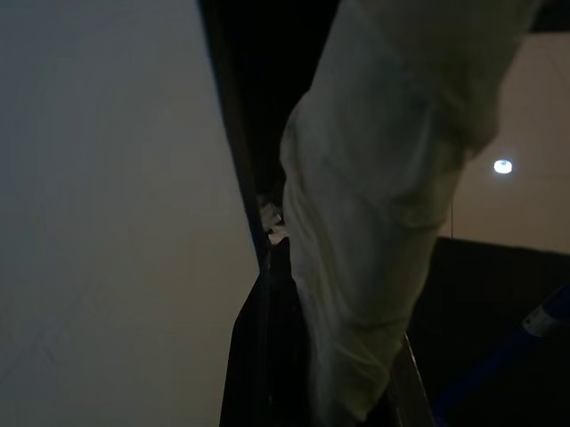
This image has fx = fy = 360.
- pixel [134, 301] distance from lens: 12.4 inches.
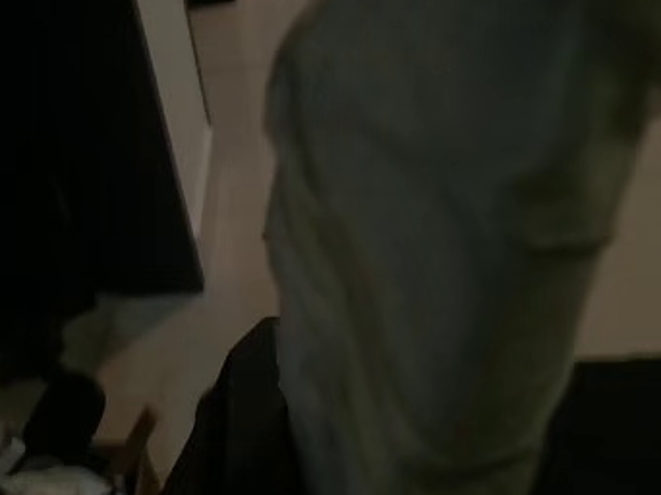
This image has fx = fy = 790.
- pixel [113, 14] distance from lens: 35.2 inches.
